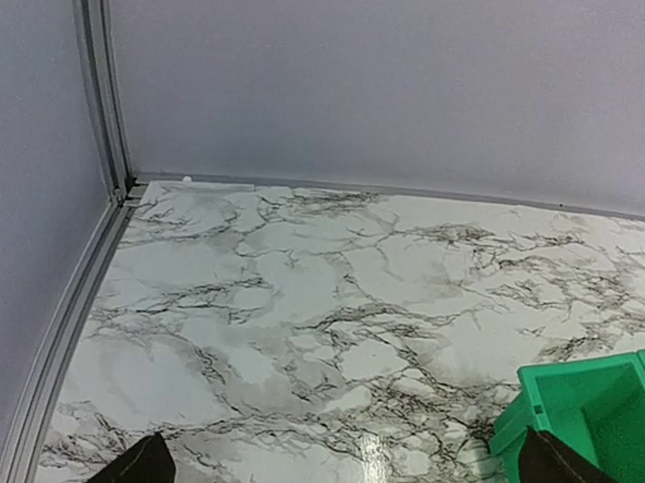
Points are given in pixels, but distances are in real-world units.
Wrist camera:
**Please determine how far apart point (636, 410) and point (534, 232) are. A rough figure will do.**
0.29 meters

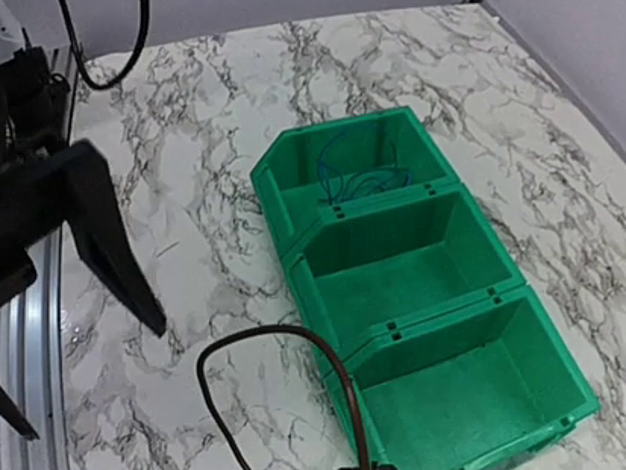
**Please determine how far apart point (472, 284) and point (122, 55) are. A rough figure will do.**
0.63 meters

